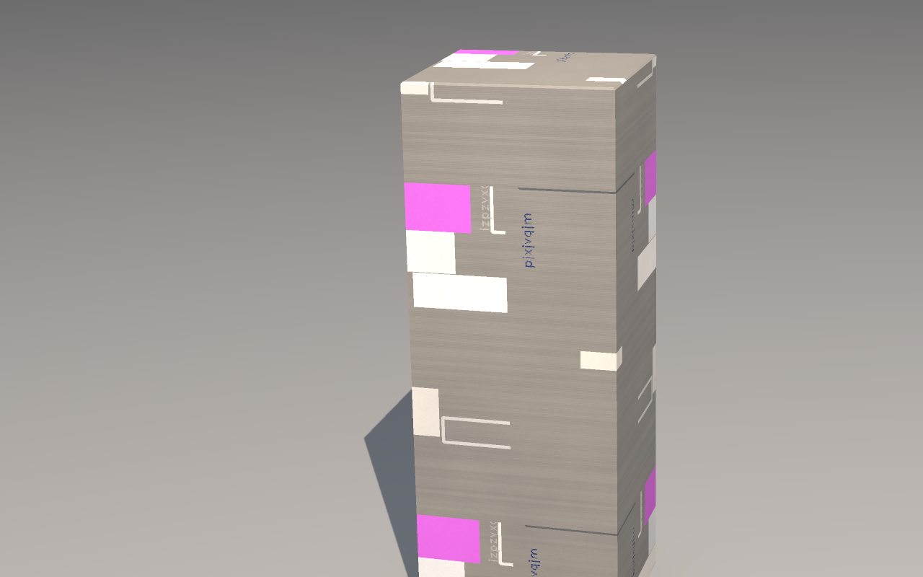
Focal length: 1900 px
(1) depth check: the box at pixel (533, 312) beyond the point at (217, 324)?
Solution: no
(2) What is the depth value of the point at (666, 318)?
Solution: about 108.1cm
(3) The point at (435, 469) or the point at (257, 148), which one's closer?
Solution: the point at (435, 469)
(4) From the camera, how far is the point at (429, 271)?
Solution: about 68.7cm
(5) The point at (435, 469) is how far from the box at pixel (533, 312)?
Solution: about 7.5cm
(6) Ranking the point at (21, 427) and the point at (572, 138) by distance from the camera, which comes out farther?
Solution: the point at (21, 427)
